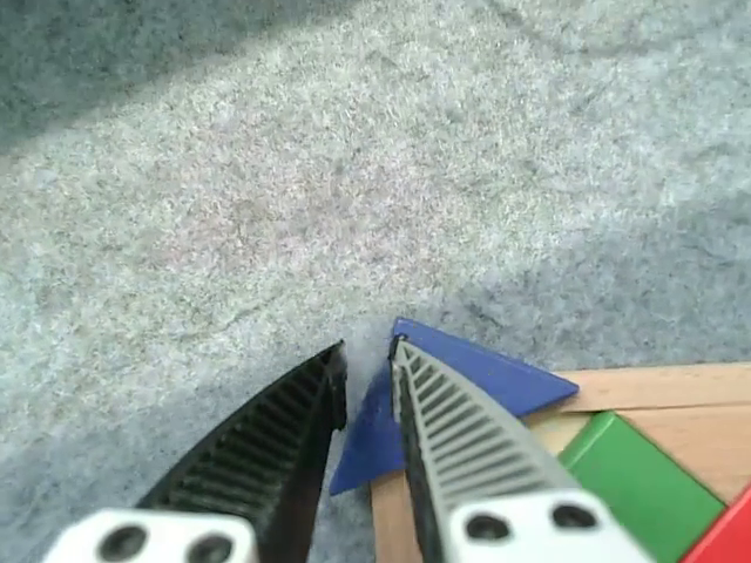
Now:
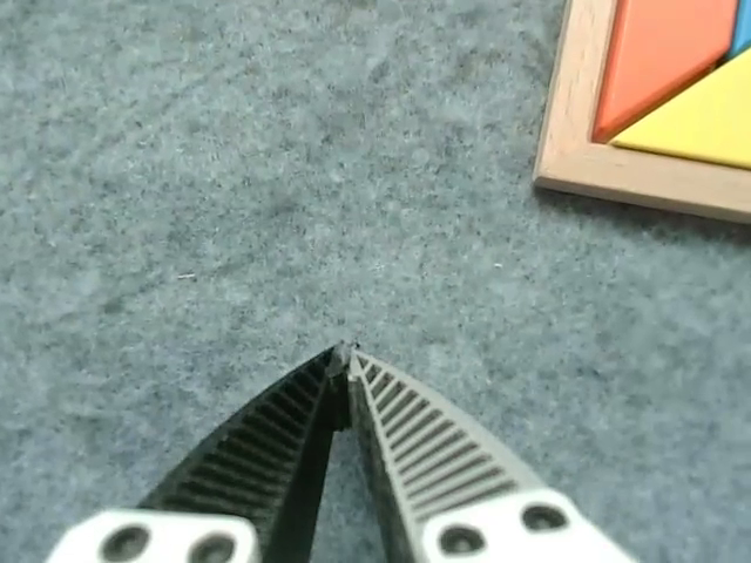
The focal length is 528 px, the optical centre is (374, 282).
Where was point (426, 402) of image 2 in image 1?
on the gripper
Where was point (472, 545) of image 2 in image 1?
on the gripper
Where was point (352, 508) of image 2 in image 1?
out of view
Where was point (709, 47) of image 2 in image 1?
out of view
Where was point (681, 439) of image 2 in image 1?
out of view
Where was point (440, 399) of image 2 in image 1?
on the gripper
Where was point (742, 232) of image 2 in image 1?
out of view
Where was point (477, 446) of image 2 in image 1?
on the gripper
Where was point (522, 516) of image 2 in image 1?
on the gripper
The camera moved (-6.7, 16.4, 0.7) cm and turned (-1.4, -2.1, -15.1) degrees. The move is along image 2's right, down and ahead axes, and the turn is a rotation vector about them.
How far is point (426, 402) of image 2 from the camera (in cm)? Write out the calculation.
Match in image 1: it moves with the camera, so can't triangulate
Estimated depth ≈ 10.6 cm
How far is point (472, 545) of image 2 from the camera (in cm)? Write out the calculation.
Match in image 1: it moves with the camera, so can't triangulate
Estimated depth ≈ 7.2 cm
